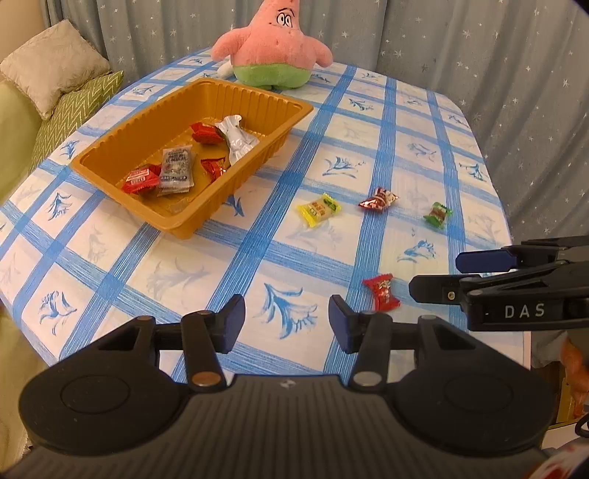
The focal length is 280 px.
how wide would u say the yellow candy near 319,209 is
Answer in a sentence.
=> Side to side, the width of the yellow candy near 319,209 is about 2.6 centimeters.
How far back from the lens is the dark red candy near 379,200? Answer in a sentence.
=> Looking through the camera, the dark red candy near 379,200 is about 31.3 centimeters away.
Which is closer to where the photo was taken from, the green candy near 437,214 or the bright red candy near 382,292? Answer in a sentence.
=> In the depth comparison of the green candy near 437,214 and the bright red candy near 382,292, the closer one is the bright red candy.
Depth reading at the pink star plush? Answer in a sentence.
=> The distance from the camera to the pink star plush is 40.9 centimeters.
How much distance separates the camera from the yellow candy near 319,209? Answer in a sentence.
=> The depth of the yellow candy near 319,209 is 30.3 centimeters.
